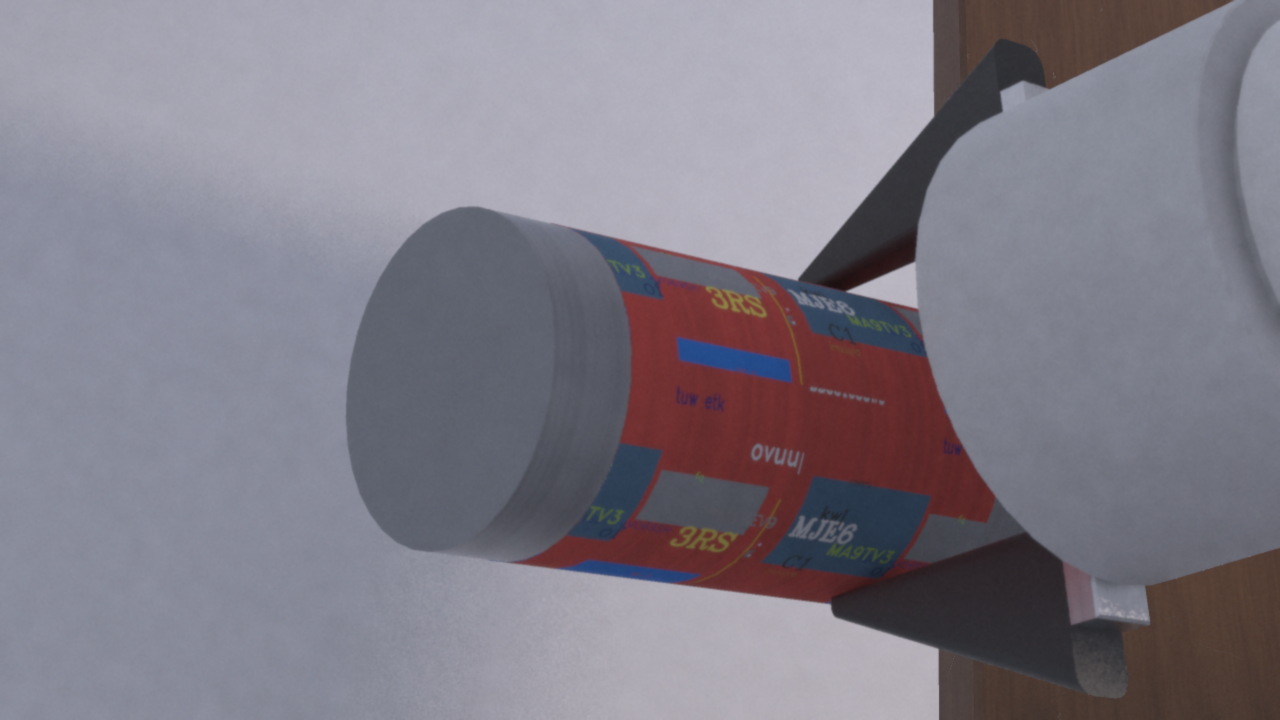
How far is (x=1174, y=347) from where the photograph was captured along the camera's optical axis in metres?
0.370

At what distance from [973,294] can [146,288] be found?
4.472 feet

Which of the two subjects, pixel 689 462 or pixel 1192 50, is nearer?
pixel 1192 50

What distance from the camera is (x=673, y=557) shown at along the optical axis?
16.90 inches

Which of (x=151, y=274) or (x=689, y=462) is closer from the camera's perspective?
(x=689, y=462)

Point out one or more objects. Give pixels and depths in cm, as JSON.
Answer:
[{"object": "bottle", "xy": [651, 416], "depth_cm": 40.9}]

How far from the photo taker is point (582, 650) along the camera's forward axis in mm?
1594

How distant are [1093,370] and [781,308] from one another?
7.1cm

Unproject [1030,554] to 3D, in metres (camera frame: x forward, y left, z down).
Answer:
(0.423, -0.062, 0.031)

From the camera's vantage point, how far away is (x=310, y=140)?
187.0cm

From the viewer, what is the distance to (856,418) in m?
0.437

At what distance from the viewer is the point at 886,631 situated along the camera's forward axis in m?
0.447

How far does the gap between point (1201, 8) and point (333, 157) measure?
0.912 m

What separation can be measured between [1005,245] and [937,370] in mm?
22

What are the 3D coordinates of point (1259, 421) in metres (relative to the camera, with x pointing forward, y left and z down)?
(0.368, -0.085, 0.008)

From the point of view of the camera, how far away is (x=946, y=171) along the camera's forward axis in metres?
0.412

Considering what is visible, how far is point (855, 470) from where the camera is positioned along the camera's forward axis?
0.438 metres

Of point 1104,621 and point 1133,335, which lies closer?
point 1133,335
